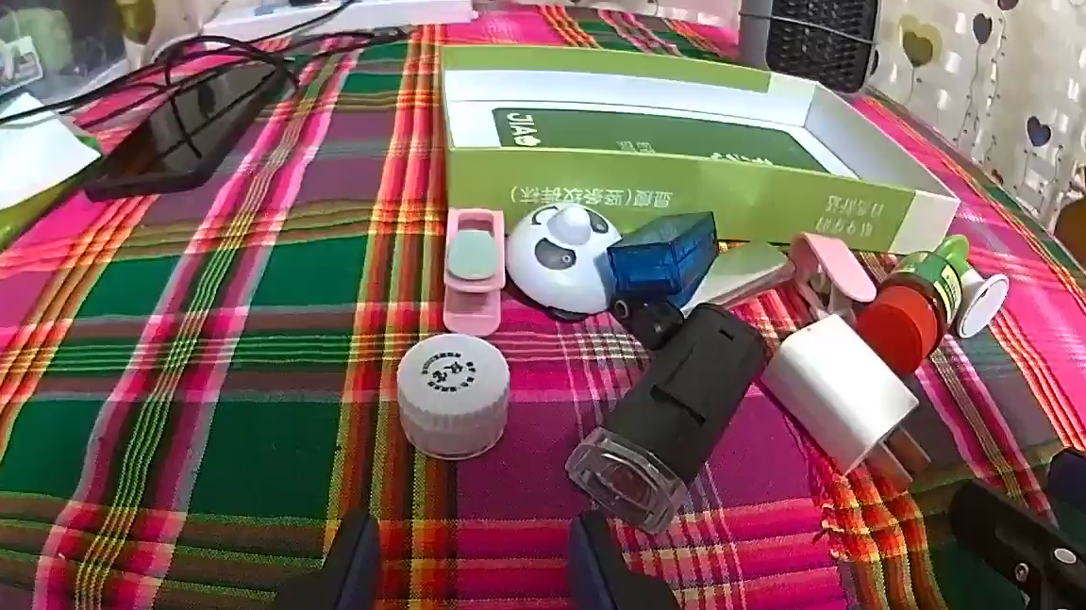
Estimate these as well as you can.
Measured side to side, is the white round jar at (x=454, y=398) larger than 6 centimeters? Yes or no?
No
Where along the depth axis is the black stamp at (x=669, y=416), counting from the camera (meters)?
About 0.126 meters
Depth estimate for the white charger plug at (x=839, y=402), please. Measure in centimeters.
About 13.2 centimeters
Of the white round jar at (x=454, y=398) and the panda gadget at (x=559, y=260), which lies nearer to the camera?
The white round jar
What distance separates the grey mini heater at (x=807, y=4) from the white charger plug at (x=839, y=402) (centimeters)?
About 35.9 centimeters
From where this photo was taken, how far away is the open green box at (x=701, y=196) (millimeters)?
About 194 millimeters
